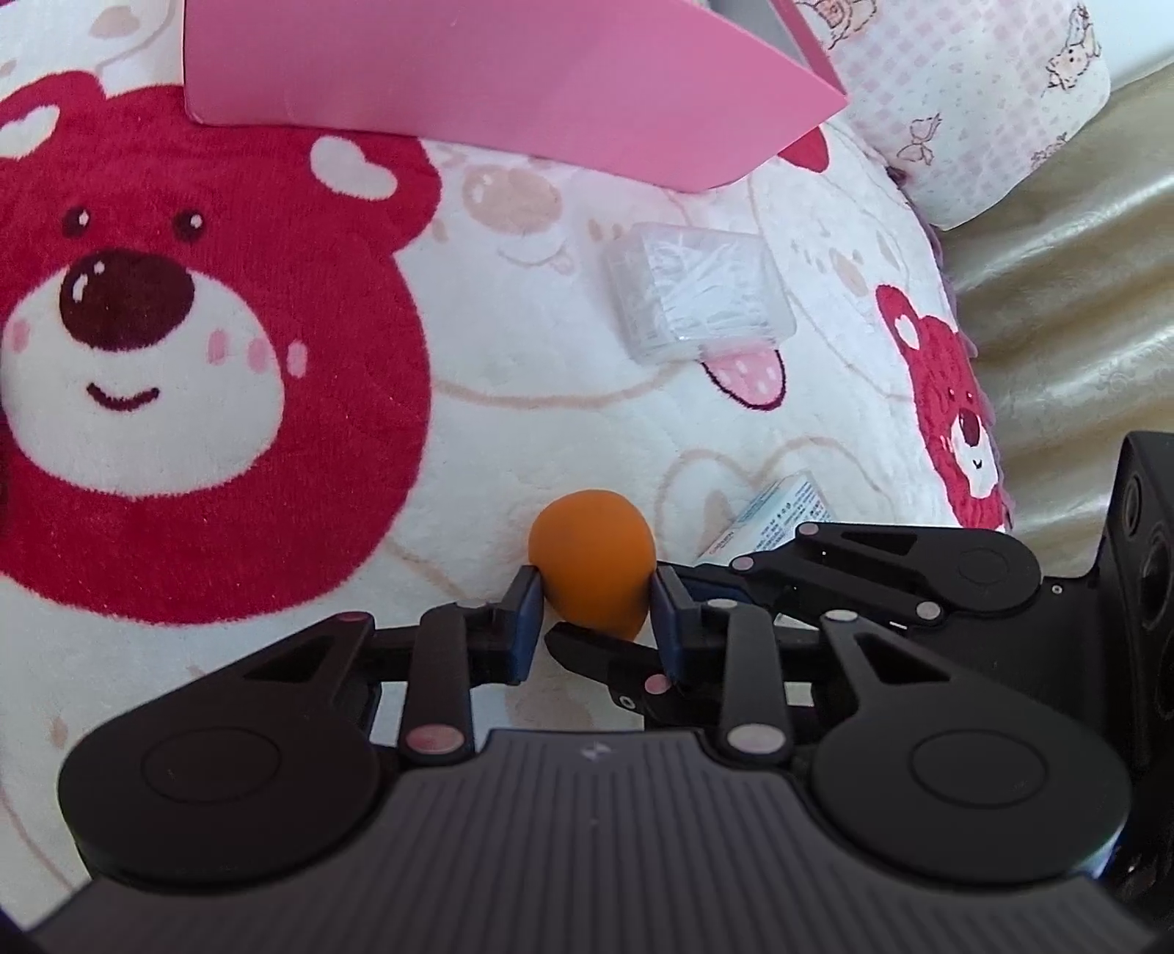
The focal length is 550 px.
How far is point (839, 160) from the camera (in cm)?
41.7
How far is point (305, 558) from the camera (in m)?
0.149
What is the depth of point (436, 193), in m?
0.205
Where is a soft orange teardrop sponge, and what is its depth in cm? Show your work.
Position in the image: (593, 551)
Endpoints: (579, 624), (603, 490)
Apparent size = √((603 − 579)² + (624 − 490)²) = 136 px
Physical size ≈ 3.8 cm
Depth = focal length × physical size / apparent size = 550 × 3.8 / 136 = 15.4 cm
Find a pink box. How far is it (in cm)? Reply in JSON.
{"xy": [666, 94], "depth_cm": 20.0}
